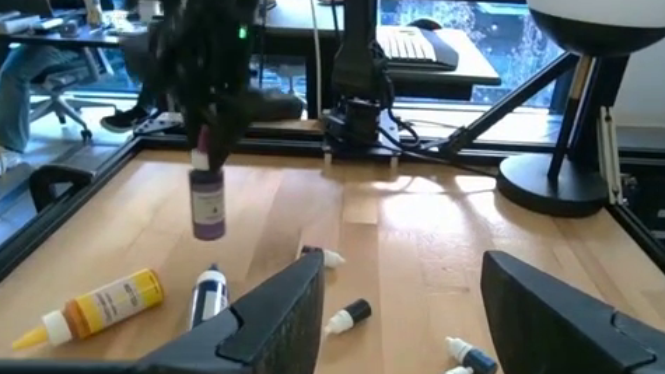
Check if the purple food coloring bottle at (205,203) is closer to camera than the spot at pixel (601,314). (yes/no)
no
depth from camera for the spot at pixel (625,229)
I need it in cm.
Looks like 59.8 centimetres.
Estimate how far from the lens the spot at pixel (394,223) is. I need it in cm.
Maybe 58.9 centimetres.
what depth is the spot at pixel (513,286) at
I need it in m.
I'd say 0.087 metres.
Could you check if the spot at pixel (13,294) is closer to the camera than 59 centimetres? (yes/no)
yes
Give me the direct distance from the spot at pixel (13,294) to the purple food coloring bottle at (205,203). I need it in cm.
About 20.7 centimetres apart.
